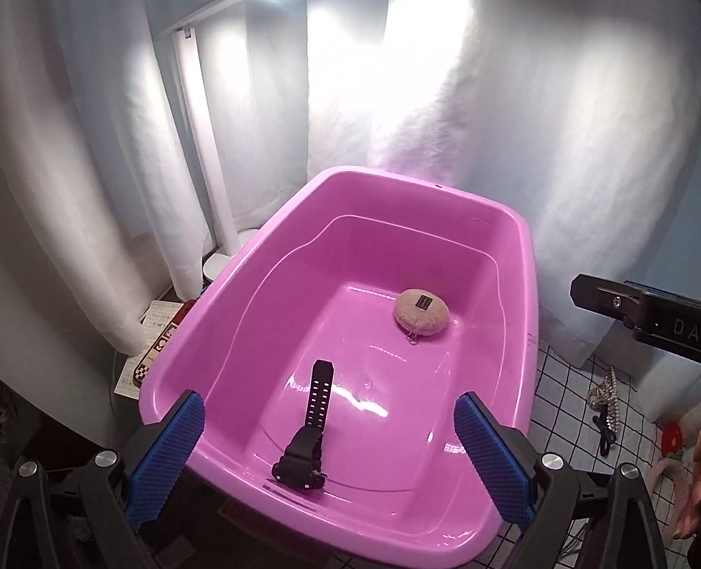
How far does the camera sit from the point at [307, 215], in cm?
34.3 cm
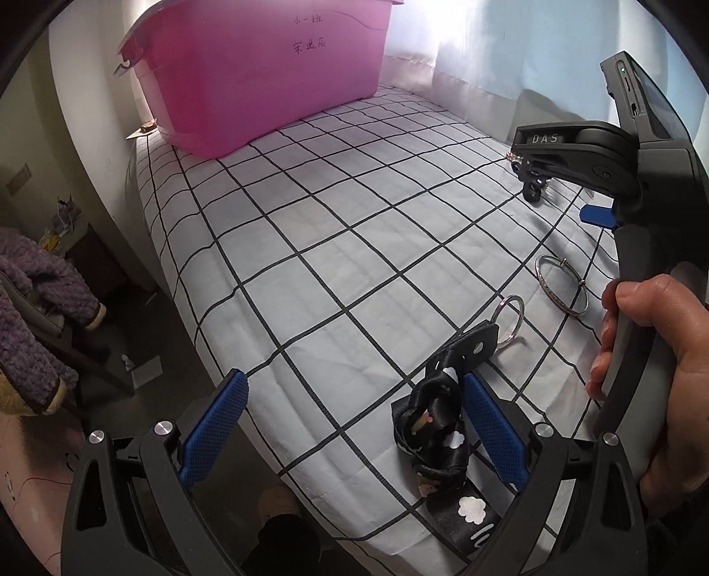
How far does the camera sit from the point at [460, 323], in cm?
13.8 cm
